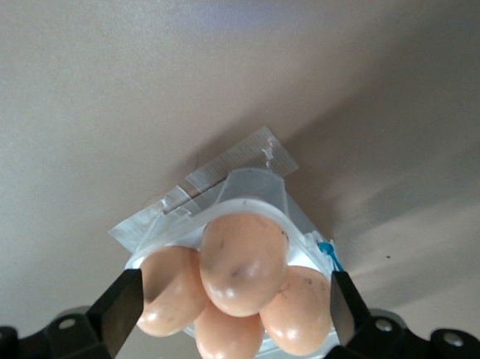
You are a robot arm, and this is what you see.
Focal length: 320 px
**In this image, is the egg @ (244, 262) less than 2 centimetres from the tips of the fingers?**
no

